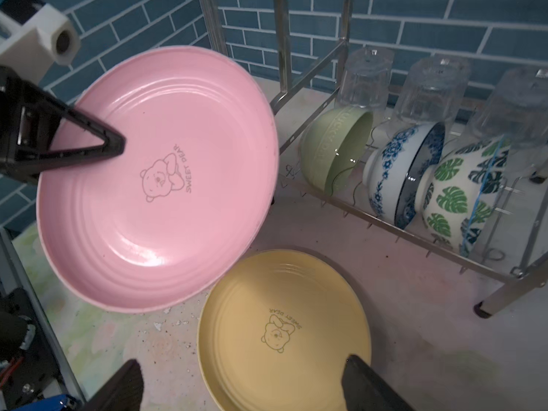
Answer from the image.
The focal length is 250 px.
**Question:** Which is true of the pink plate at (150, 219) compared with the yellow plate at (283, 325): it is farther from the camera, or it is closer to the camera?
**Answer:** Closer

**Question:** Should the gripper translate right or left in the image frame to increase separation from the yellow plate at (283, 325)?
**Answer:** Left

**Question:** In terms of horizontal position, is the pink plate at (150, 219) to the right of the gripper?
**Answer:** No

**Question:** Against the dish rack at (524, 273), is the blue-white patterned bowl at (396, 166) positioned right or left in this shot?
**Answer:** Left

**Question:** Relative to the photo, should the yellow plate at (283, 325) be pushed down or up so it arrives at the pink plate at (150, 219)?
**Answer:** Up

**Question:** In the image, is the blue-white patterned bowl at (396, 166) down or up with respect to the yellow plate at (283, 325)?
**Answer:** Up

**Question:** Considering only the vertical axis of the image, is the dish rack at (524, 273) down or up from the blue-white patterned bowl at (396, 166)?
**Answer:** Down

